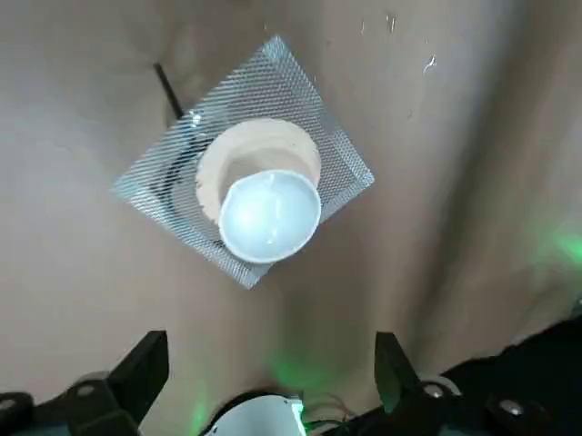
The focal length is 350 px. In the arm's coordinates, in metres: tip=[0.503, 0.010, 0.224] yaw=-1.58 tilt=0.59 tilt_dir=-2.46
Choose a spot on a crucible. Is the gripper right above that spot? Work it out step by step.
Crucible: at (270, 214)
Going straight down, the gripper lands at: (231, 245)
Offset right in the picture: about 0.026 m
Offset up in the picture: about 0.016 m
Picture right, in the arm's axes = (cos(yaw), sin(yaw)) = (cos(-1.58), sin(-1.58)) = (-0.009, -1.000)
Picture up, in the arm's axes = (-sin(yaw), cos(yaw)) = (1.000, -0.009)
Move = offset right * picture right + offset up * picture up = 0.026 * (-0.009, -1.000) + 0.016 * (1.000, -0.009) = (0.016, -0.026) m
Goal = tip + move = (0.503, 0.010) + (0.016, -0.026) = (0.519, -0.016) m
Length of the move = sqrt(0.016^2 + (-0.026)^2) = 0.031 m
Lined up (within 0.02 m)? 0.031 >= 0.02, so no
